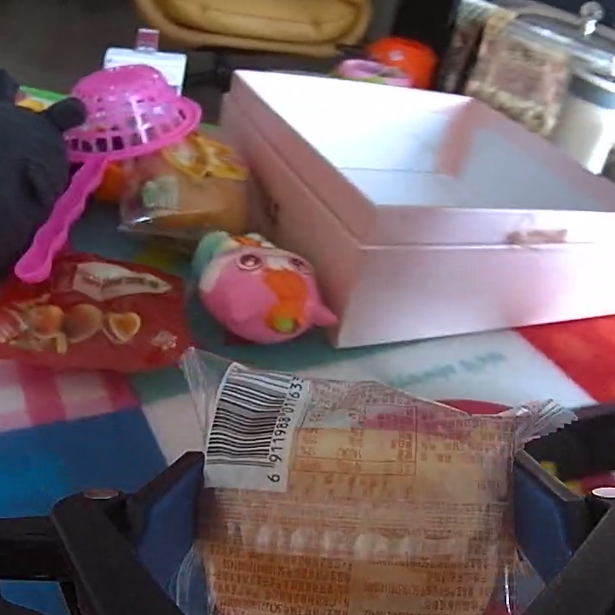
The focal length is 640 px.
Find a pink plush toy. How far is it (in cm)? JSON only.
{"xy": [258, 283], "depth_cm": 24.2}
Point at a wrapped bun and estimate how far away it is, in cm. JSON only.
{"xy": [189, 198], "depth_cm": 28.3}
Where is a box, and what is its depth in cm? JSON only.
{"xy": [477, 275], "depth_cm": 29.0}
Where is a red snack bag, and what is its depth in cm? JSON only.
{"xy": [79, 325], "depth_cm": 22.3}
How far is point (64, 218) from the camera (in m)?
0.247
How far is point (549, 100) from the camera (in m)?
0.808
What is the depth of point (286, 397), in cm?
13.8
